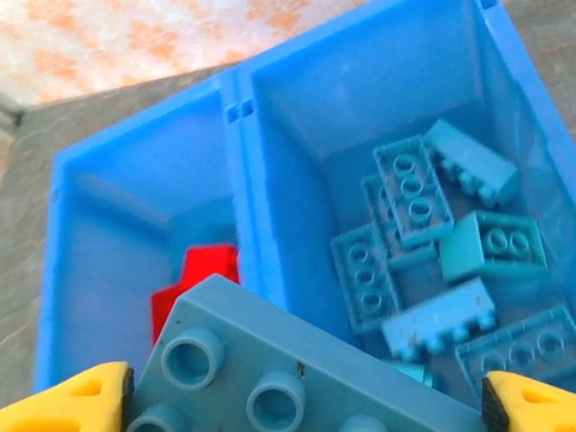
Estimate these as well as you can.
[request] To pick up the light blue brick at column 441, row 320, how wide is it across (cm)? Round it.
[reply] approximately 3 cm
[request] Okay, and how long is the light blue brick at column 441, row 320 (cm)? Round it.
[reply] approximately 6 cm
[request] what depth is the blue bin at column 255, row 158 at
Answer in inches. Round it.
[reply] approximately 10 in
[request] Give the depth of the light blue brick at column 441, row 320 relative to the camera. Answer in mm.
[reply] approximately 265 mm
